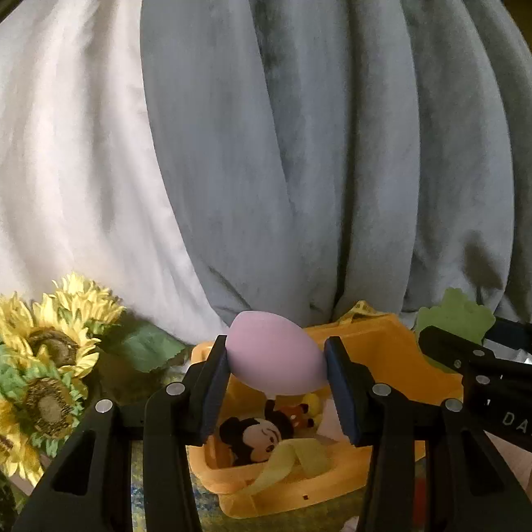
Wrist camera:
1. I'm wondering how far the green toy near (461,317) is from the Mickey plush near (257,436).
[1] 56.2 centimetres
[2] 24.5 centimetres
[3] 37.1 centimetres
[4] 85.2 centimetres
2
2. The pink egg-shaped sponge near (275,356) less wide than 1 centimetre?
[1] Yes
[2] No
2
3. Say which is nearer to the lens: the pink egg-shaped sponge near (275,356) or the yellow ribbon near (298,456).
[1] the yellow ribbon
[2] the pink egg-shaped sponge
2
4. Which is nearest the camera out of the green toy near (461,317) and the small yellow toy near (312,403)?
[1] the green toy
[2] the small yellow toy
1
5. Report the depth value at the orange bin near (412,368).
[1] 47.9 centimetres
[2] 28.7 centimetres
2
